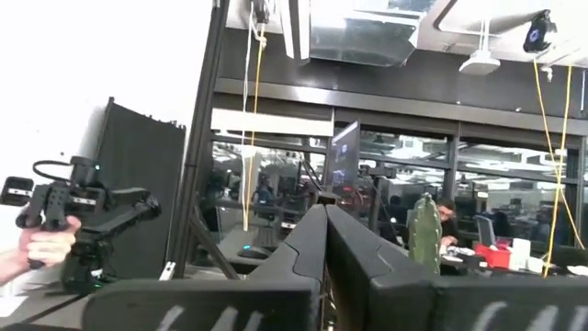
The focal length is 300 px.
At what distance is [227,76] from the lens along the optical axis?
3843mm

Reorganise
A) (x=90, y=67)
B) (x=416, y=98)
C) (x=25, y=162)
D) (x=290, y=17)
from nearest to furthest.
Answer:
(x=25, y=162)
(x=90, y=67)
(x=290, y=17)
(x=416, y=98)

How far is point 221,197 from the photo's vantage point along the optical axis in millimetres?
3805

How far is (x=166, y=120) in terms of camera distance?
3330 mm

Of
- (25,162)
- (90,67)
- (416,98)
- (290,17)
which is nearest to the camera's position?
(25,162)

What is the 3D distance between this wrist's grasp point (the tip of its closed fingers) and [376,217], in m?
1.613

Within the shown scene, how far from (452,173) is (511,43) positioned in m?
1.638

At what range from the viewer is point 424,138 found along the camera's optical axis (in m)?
3.808

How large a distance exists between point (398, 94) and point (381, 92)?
8.26 inches

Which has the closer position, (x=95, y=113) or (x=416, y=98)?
(x=95, y=113)

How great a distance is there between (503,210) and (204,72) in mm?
4083

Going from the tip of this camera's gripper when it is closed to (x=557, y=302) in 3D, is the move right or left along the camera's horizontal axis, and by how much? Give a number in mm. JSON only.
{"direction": "right", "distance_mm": 20}

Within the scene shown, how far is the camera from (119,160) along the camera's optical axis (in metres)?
2.817

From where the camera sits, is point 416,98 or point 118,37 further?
point 416,98

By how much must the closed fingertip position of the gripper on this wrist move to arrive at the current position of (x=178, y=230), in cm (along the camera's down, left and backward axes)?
(14.9, 33.0, -66.9)

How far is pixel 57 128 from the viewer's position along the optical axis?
2.184 metres

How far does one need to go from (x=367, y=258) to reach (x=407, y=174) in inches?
155.68

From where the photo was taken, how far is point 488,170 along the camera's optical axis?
374.5 centimetres

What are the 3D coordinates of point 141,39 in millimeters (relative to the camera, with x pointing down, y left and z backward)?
(-1222, 1523, -2831)

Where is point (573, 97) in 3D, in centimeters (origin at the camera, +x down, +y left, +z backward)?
(-86.8, -340.9, -368.1)

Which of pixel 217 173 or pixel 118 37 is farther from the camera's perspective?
pixel 217 173

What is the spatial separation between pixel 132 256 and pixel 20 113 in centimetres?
159.2

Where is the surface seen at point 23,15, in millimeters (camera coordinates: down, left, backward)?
(-945, 1734, -1848)

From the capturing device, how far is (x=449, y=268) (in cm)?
240.1

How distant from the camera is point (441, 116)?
147.27 inches

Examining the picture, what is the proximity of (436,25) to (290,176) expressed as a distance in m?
2.428

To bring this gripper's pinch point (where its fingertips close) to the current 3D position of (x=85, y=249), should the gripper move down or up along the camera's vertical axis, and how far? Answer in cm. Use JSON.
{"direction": "down", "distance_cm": 20.0}
